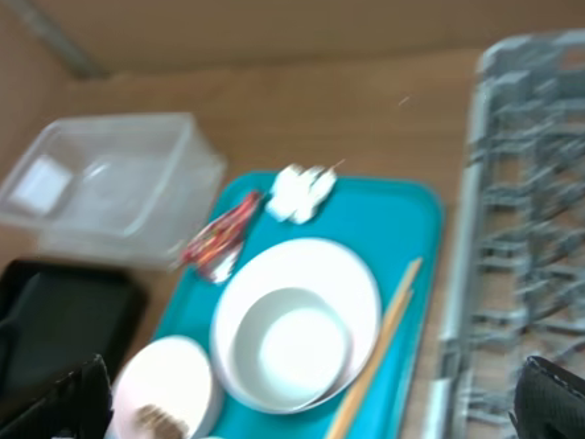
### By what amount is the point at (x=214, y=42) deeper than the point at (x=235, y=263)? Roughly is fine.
225 mm

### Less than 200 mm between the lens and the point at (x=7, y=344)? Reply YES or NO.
NO

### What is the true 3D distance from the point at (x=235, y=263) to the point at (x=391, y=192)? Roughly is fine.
213 mm

